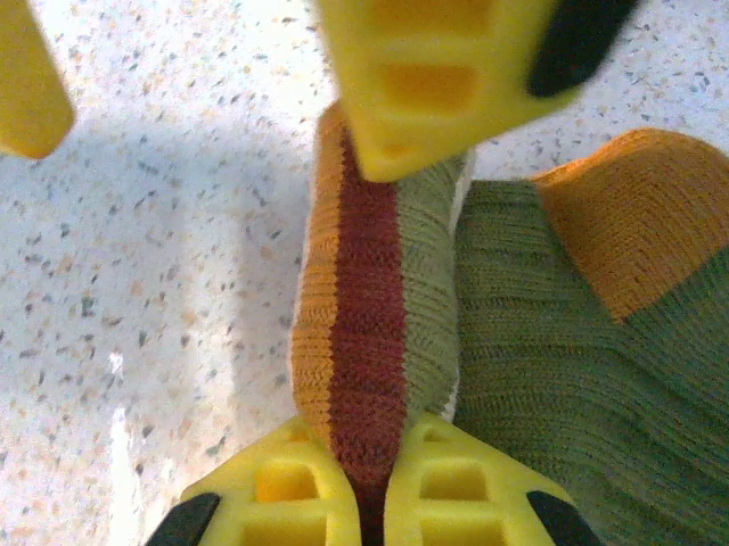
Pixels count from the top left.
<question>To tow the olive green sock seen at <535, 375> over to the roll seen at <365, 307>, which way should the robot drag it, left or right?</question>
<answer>left</answer>
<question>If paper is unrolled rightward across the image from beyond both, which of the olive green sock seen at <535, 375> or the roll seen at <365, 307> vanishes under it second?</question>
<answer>the olive green sock</answer>
